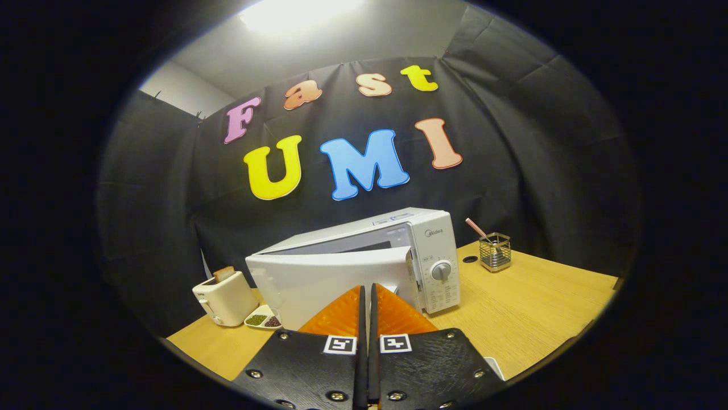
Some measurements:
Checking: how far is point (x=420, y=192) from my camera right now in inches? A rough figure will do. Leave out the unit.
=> 29
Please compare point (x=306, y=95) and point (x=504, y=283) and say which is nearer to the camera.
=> point (x=504, y=283)
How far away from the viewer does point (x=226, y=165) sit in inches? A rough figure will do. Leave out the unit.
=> 29
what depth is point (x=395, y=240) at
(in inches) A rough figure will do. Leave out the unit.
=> 13
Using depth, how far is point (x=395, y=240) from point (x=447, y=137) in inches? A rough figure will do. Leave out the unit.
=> 27
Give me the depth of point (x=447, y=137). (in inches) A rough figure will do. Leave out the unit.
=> 29
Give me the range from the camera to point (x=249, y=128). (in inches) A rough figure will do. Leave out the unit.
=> 29
